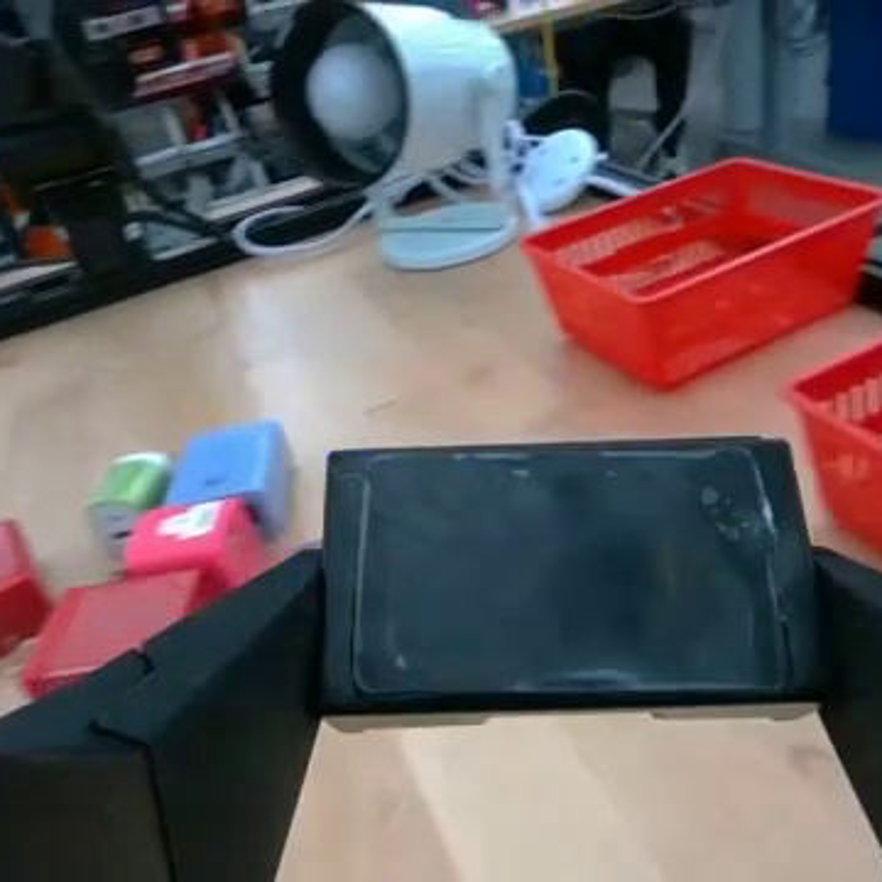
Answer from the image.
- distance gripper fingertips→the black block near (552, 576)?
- 0.7in
